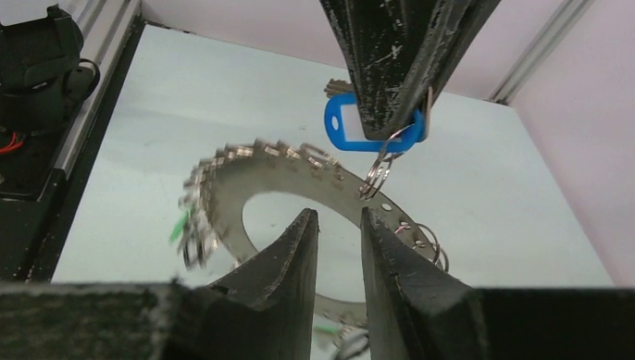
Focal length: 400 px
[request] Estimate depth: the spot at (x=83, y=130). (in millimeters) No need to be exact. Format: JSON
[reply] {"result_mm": 464}
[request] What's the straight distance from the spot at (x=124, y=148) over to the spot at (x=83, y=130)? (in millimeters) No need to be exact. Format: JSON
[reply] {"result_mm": 50}
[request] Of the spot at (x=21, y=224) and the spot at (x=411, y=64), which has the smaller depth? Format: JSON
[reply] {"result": "spot at (x=411, y=64)"}
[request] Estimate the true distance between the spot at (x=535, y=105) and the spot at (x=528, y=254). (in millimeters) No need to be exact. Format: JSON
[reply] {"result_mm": 353}
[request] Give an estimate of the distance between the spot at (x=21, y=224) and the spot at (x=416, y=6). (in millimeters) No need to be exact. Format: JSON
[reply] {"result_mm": 410}
